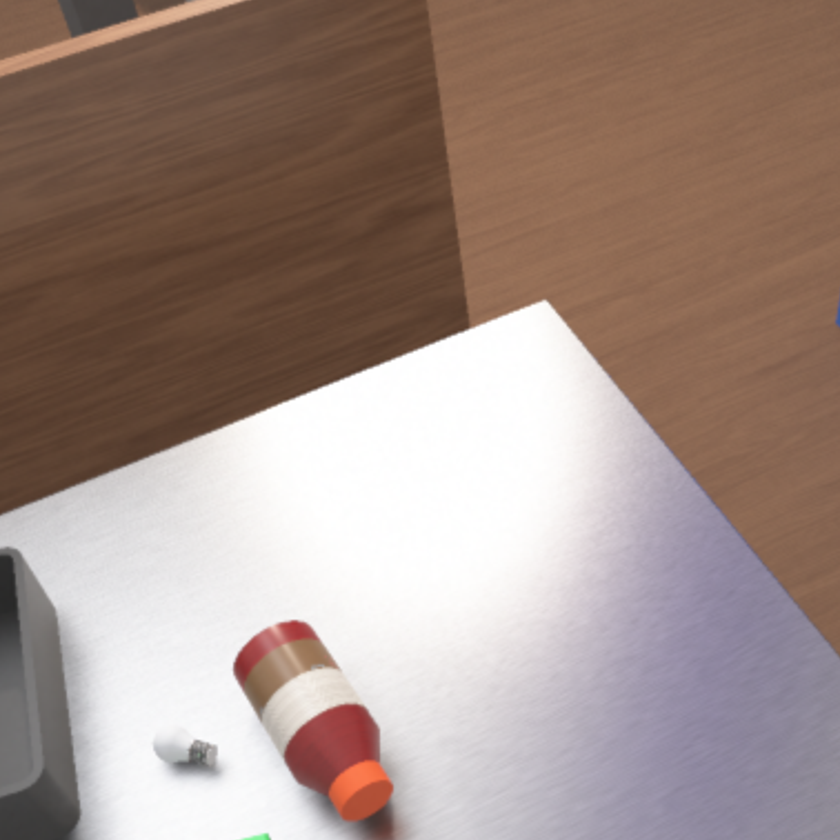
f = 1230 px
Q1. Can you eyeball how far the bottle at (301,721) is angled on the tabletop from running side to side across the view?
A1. approx. 60°

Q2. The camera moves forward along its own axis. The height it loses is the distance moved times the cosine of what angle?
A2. approx. 45°

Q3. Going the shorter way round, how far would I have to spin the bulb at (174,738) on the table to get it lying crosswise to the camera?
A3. approx. 21°

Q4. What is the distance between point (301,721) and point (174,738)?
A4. approx. 8 cm

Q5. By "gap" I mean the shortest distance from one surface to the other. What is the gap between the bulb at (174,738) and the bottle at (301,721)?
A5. approx. 3 cm

